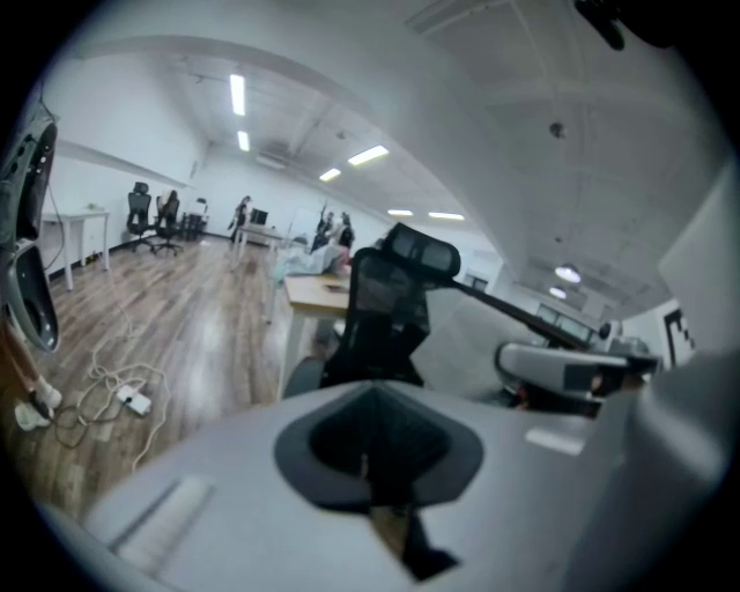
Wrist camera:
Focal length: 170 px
nearer of point (362, 311) and point (250, 279) = Point (362, 311)
additional distance point (374, 204) beyond point (226, 231) = 1.5 metres
point (374, 204) / point (226, 231) distance = 4.8 metres
estimated depth of point (216, 341) = 1.1 metres
point (248, 369) z distance from camera = 1.0 metres
point (245, 312) camera depth = 1.6 metres
